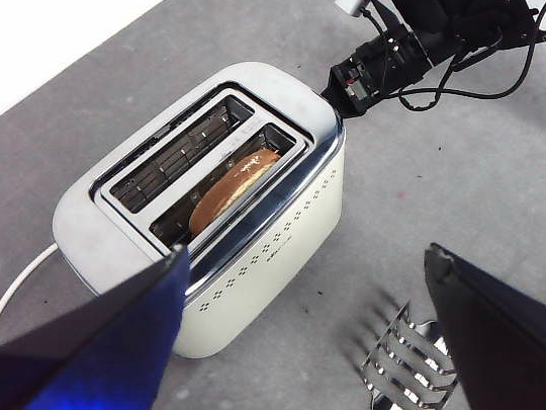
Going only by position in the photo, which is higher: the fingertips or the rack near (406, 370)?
the fingertips
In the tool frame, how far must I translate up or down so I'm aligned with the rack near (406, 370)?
down by 11.2 inches
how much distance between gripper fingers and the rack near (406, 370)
15.5 inches
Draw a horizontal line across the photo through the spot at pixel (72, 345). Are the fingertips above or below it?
above
